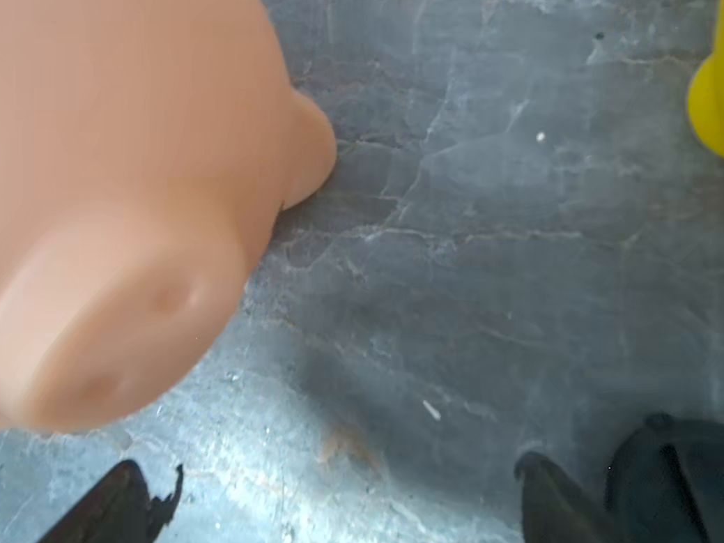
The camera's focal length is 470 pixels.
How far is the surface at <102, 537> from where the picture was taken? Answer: roughly 79 mm
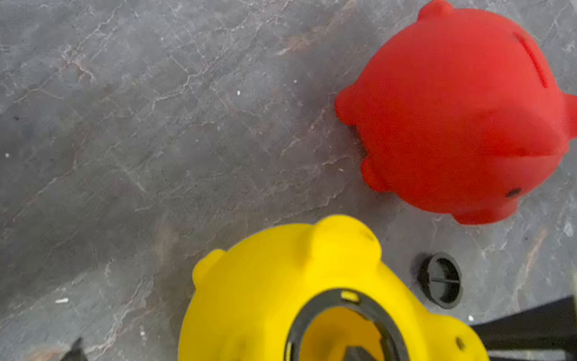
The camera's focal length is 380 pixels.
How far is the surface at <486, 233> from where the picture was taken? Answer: roughly 344 mm
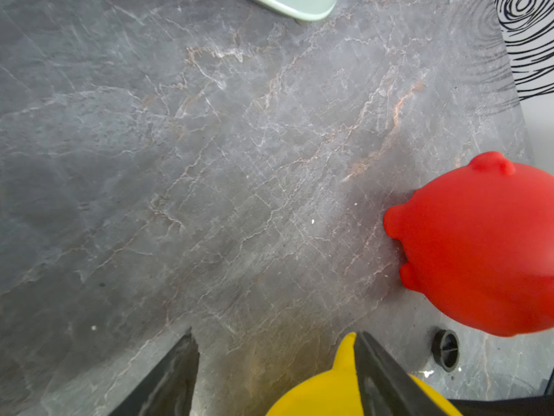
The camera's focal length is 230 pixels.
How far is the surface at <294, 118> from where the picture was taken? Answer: roughly 174 mm
